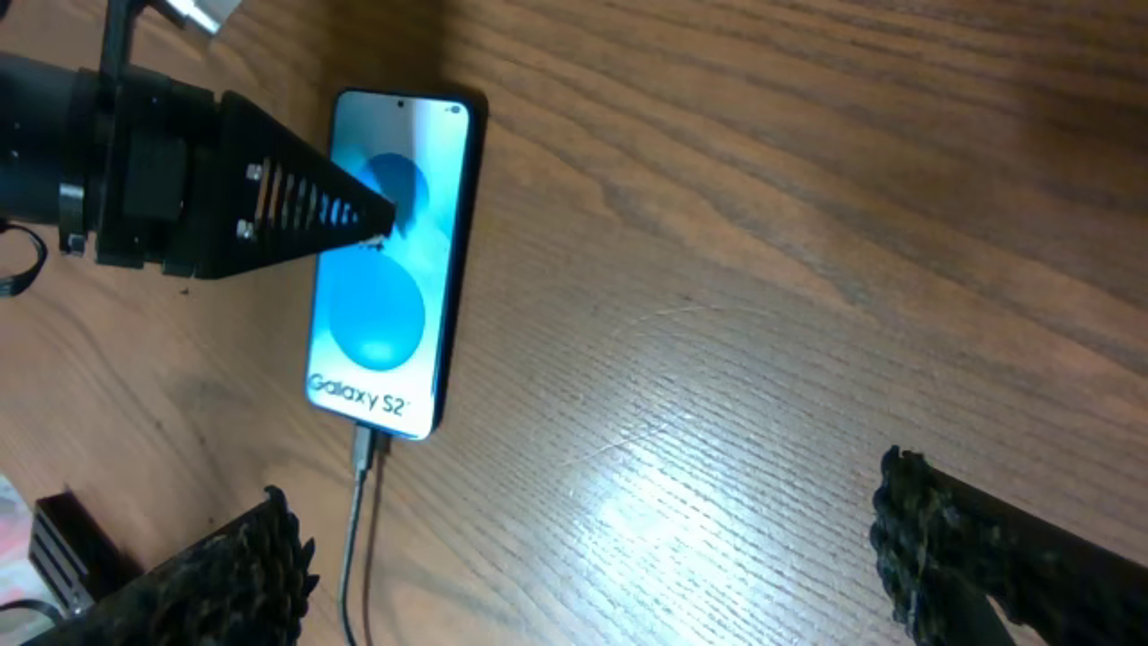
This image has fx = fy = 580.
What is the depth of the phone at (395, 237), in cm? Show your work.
Actual size ≈ 15.5 cm
Edge pixels: (375, 425), (412, 95)
Apparent size = √((412 - 375)² + (425 - 95)²) = 332 px
Depth = focal length · actual size / apparent size = 580 · 15.5 / 332 = 27.1 cm
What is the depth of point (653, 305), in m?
0.22
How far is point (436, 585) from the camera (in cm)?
28.4
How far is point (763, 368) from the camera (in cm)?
20.2
